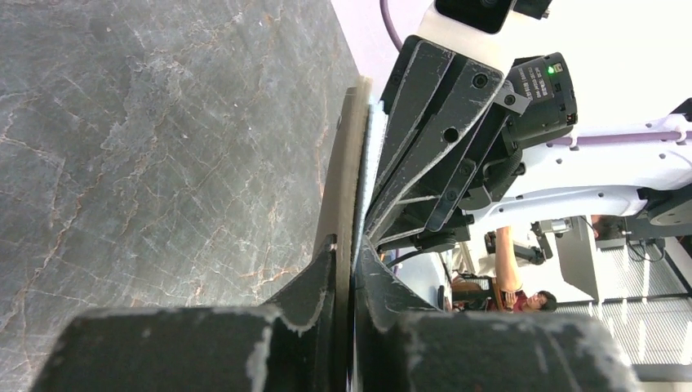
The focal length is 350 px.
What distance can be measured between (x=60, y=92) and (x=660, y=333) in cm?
555.8

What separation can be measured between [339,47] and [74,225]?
1.657ft

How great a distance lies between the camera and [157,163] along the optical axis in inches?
8.89

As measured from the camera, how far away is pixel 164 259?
21.7cm

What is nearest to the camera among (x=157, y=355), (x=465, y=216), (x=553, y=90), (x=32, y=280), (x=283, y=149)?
(x=157, y=355)

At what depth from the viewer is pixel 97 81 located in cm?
20.0

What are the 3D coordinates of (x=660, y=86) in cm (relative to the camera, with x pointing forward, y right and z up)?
(60.7, 53.7, 19.3)

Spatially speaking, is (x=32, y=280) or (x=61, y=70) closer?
(x=32, y=280)

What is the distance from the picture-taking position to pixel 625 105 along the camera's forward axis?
63.9cm

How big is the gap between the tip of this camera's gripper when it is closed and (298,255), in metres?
0.215

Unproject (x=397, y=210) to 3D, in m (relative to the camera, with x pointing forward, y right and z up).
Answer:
(0.203, 0.026, -0.008)

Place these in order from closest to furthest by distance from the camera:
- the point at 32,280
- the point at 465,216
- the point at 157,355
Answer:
the point at 157,355, the point at 32,280, the point at 465,216

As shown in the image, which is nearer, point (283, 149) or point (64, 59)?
point (64, 59)

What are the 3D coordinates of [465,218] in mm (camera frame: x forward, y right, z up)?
(442, 143, -27)

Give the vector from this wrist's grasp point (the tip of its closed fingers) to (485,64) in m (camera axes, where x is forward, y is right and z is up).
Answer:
(0.042, 0.075, 0.090)

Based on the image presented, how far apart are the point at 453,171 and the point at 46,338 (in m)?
0.220

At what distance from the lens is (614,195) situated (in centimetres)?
39.3

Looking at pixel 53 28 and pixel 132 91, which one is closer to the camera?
pixel 53 28

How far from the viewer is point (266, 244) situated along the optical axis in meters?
0.311

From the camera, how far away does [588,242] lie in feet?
3.160

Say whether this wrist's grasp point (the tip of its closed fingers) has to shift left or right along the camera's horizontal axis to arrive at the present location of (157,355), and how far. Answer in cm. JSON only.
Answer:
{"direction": "left", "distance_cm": 1.6}

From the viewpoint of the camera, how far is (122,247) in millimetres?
195

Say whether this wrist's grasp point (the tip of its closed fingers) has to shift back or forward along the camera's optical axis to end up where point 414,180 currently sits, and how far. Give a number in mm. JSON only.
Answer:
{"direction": "forward", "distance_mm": 28}

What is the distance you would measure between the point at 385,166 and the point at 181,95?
0.171 m

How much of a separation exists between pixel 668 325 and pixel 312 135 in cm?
539.0

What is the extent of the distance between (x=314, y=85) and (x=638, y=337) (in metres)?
5.294

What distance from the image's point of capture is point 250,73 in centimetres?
34.0
